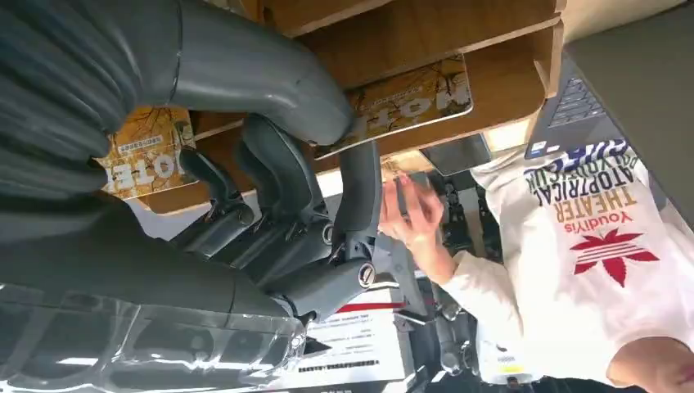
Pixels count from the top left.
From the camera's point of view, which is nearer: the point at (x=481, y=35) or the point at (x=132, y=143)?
The point at (x=481, y=35) is in front.
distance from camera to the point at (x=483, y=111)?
Around 15.1 cm.
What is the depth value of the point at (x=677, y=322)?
About 62.4 cm from the camera.
